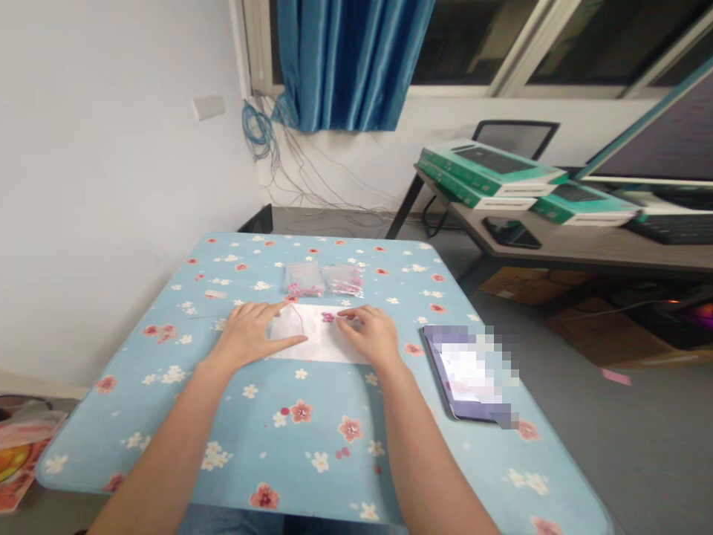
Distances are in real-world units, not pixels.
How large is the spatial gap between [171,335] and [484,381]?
18.57 inches

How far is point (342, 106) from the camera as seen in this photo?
1.452m

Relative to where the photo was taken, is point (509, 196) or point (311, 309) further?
point (509, 196)

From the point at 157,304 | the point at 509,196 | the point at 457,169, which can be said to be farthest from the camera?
the point at 457,169

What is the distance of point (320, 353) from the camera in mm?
367

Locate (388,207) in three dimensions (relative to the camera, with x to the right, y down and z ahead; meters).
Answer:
(0.257, -0.706, 2.258)

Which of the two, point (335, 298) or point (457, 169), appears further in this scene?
point (457, 169)

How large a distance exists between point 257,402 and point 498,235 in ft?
2.105

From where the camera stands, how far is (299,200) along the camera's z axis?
2.031 metres

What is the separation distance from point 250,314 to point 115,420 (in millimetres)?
233

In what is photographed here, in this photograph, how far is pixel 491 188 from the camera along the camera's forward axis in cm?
75.5

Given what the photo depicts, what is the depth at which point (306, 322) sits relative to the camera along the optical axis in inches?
15.92

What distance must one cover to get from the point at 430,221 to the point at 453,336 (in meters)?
1.824

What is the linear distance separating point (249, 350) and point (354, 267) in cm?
31.6

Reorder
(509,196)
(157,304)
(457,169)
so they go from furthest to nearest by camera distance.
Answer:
(457,169), (509,196), (157,304)

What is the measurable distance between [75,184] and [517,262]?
1081mm

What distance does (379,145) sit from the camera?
70.86 inches

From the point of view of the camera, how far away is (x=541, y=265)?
2.266 ft

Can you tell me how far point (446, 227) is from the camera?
1.781m

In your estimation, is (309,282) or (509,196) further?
(509,196)

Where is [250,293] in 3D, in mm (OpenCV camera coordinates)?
(-206, 71, 434)

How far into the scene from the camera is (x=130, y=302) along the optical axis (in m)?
0.525

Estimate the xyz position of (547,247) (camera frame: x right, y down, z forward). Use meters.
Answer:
(0.378, -0.054, 0.621)
